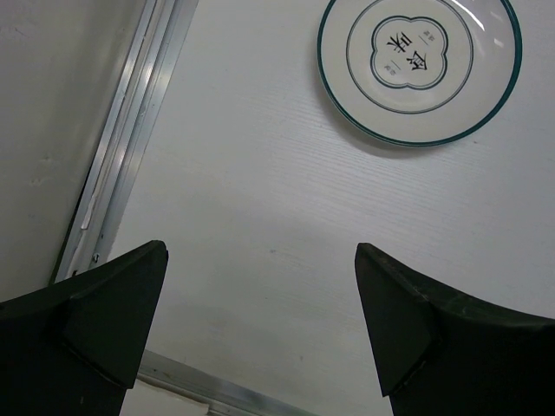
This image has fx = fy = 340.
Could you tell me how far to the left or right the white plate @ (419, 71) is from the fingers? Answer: 14.0 centimeters right
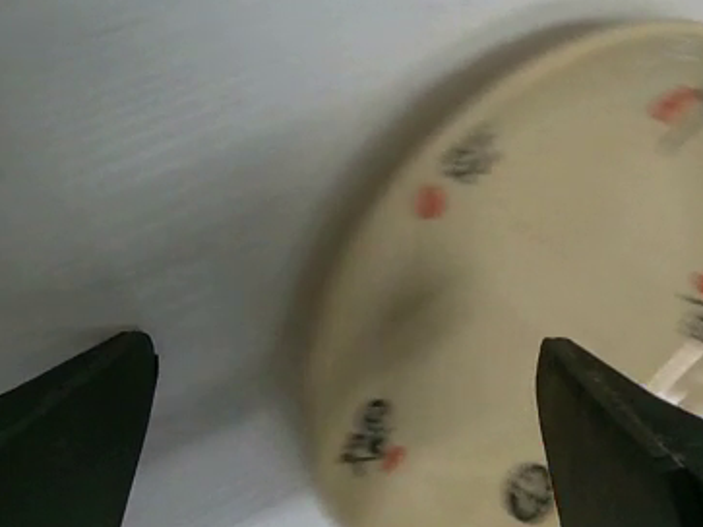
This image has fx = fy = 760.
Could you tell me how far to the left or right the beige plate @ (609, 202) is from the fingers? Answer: 6.6 centimeters right
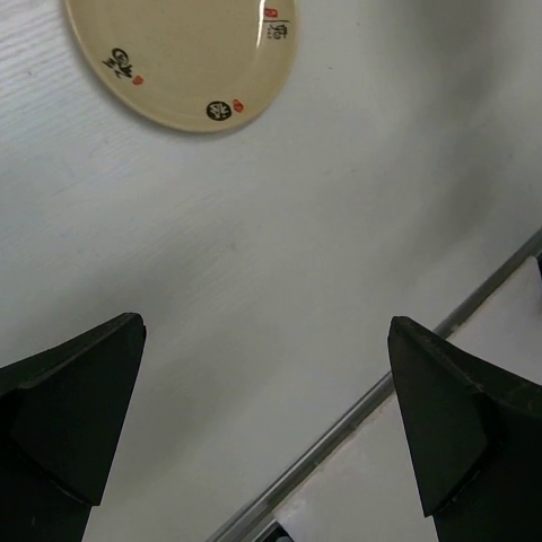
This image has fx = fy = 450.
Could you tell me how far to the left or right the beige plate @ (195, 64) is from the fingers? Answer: 5.3 centimeters left
